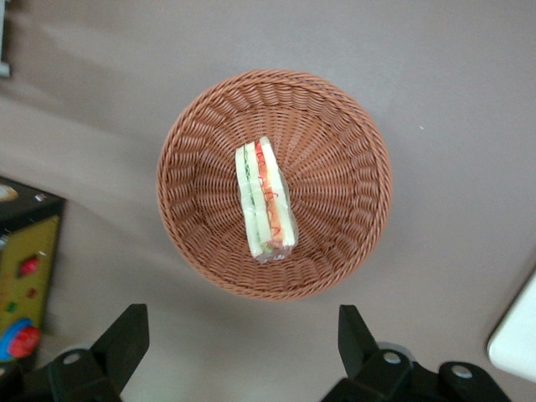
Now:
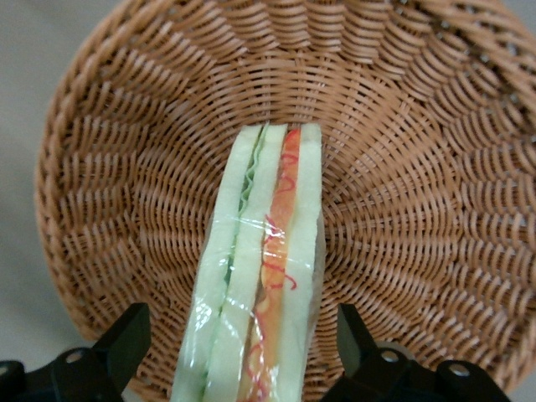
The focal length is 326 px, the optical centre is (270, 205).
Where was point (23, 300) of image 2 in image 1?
[157, 283]
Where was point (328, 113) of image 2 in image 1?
[269, 130]
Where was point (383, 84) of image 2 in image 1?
[287, 109]
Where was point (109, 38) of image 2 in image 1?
[174, 136]
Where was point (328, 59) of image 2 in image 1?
[260, 108]
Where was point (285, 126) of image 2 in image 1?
[253, 142]
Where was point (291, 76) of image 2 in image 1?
[248, 121]
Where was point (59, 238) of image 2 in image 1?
[176, 228]
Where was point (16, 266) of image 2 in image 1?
[148, 266]
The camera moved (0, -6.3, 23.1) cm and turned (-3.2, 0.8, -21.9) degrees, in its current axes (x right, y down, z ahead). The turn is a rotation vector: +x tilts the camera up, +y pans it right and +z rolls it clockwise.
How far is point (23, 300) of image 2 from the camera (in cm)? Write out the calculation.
Match in image 1: (157, 283)
Lens distortion: small
With the camera's turn undone = (157, 283) rotated by (3.2, -0.8, 21.9) degrees = (135, 217)
Shift in x = 135 - 23 = 112 px
Pixels from centre = 135 - 270 = -135 px
Depth = (focal length * move right - pixels from centre * move ahead) / shift = (326 * 0 - (-135) * 23.1) / 112 = (0 - (-3118.5)) / 112 = 3118.5 / 112 = 27.8 cm
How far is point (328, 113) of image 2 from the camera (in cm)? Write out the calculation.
Match in image 1: (269, 130)
Lens distortion: small
With the camera's turn undone = (269, 130) rotated by (3.2, -0.8, 21.9) degrees = (296, 115)
Shift in x = 296 - 328 = -32 px
Pixels from centre = 296 - 270 = 26 px
Depth = (focal length * move right - pixels from centre * move ahead) / shift = (326 * 0 - 26 * 23.1) / (-32) = (0 - 600.6) / (-32) = -600.6 / (-32) = 18.8 cm
